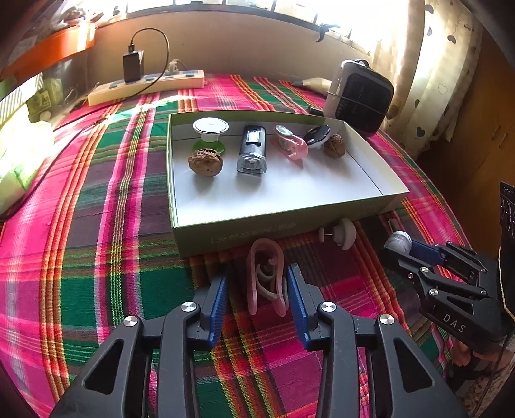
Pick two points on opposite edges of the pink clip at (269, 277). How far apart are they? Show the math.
Actual size ≈ 2.2 cm
Edges: (247, 278), (282, 277)
Size in pixels = √((282 - 247)² + (278 - 277)²) = 35 px
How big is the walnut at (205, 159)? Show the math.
Actual size ≈ 2.4 cm
Edges: (205, 148), (205, 176)
Size in pixels = 176 - 148 = 28 px
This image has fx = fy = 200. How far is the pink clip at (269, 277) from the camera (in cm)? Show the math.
Distance from the camera = focal length · actual size / size in pixels = 200 · 2.2 / 35 = 12.6 cm
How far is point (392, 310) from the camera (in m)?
0.130
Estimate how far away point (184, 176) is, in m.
0.168
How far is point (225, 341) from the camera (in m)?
0.102
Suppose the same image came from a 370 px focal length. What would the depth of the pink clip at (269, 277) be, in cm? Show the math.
Distance from the camera = focal length · actual size / size in pixels = 370 · 2.2 / 35 = 23.3 cm
